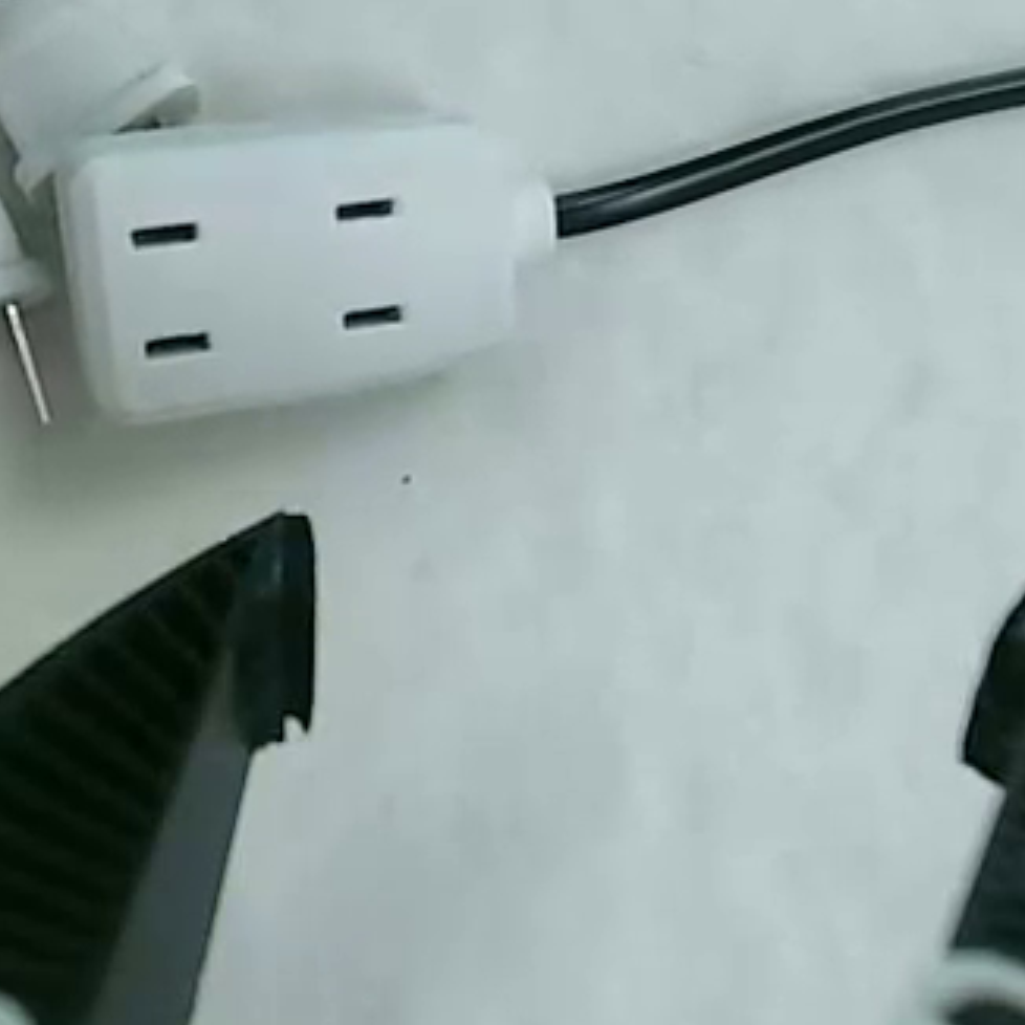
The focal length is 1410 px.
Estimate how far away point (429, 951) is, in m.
0.184
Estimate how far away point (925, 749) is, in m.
0.184
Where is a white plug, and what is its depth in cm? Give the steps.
Pixel: (256, 265)
Edge pixels: (71, 287), (552, 229)
Apparent size = √((552 − 71)² + (287 − 229)²) = 484 px
Physical size ≈ 5.8 cm
Distance from the camera = focal length × physical size / apparent size = 1410 × 5.8 / 484 = 16.9 cm
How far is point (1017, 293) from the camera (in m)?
0.183
